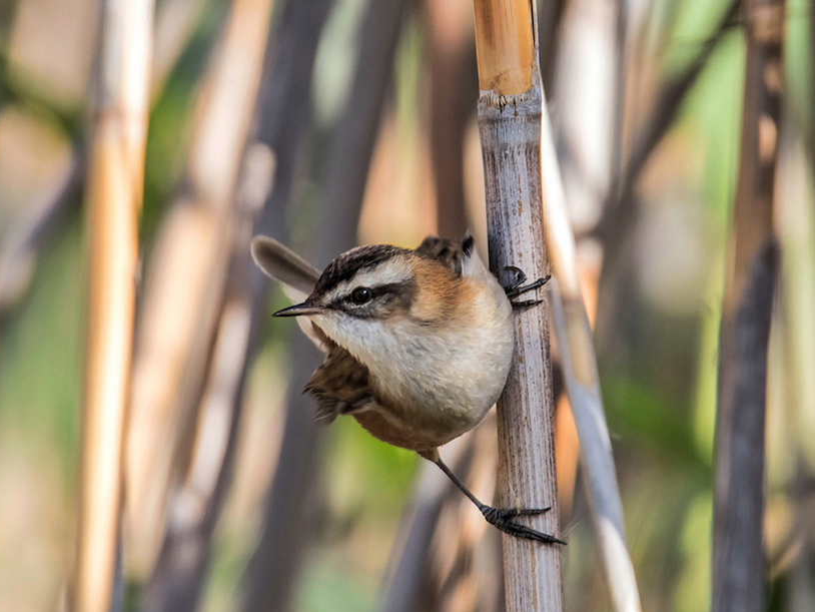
the small brown bird at (408, 342) depth (from camera): 20.6 cm
the small brown bird at (408, 342) measured width: 4.1 cm
